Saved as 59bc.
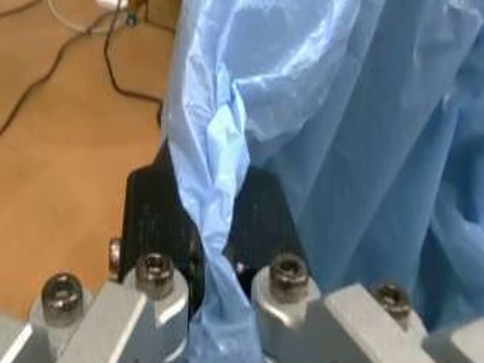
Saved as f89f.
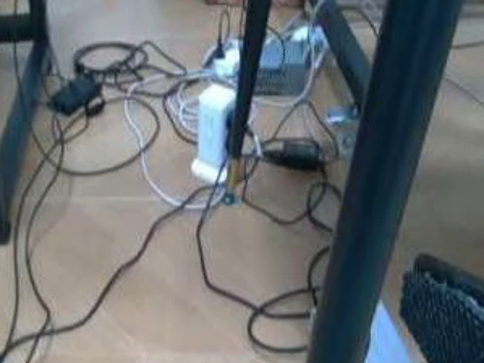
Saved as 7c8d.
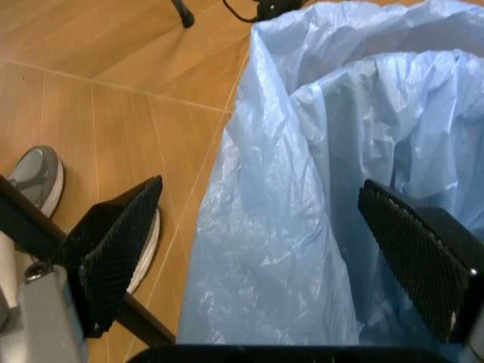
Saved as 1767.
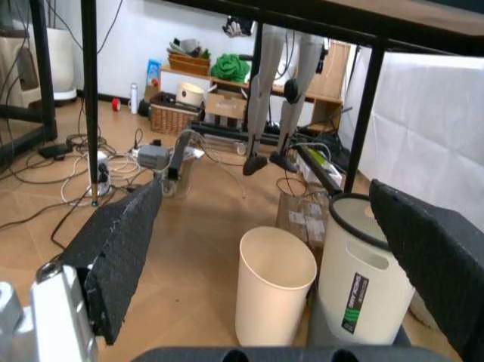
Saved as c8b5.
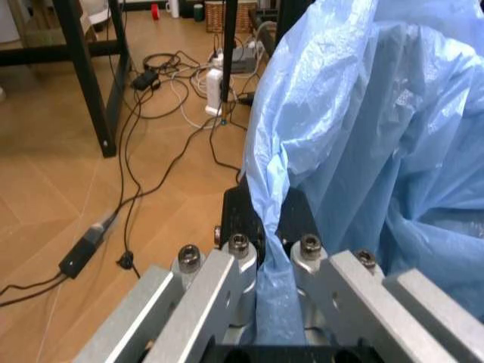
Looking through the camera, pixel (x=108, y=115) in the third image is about 56 cm away.
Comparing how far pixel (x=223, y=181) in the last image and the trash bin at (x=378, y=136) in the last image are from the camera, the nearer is the trash bin at (x=378, y=136) in the last image.
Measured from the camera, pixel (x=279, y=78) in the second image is 162 cm away.
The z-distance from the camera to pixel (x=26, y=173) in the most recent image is 102 cm.
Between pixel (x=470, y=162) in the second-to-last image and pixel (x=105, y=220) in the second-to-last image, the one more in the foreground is pixel (x=105, y=220) in the second-to-last image.
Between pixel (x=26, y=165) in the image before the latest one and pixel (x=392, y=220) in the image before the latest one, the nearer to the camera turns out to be pixel (x=392, y=220) in the image before the latest one.
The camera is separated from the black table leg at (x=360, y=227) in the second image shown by 42 cm.
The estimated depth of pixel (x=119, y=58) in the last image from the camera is 148 cm.
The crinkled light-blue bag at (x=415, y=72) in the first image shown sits 15 cm from the camera.
